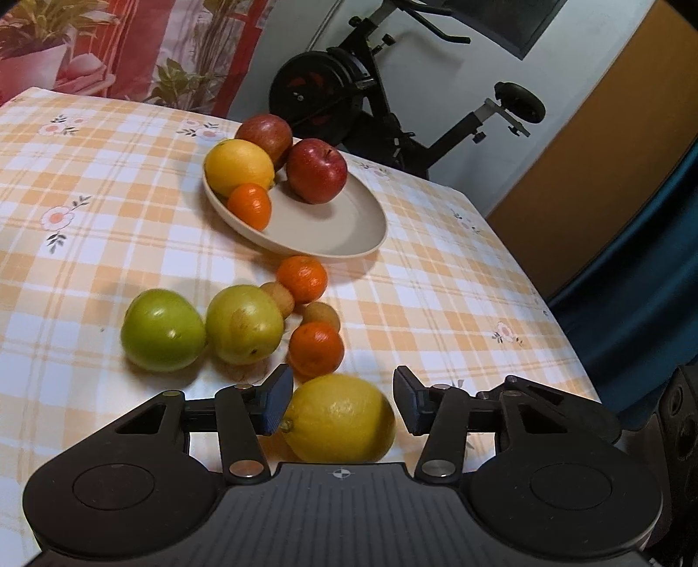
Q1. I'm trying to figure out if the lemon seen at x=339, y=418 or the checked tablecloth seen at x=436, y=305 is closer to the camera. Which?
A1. Looks like the lemon.

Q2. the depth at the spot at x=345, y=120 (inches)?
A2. Around 47.4 inches.

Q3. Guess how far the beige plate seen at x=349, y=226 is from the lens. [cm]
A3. Looks like 34.0 centimeters.

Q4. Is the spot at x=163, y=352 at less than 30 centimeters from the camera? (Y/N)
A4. Y

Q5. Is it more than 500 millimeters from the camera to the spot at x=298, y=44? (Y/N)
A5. Y

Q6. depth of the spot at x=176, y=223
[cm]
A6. Approximately 23.8 centimeters.

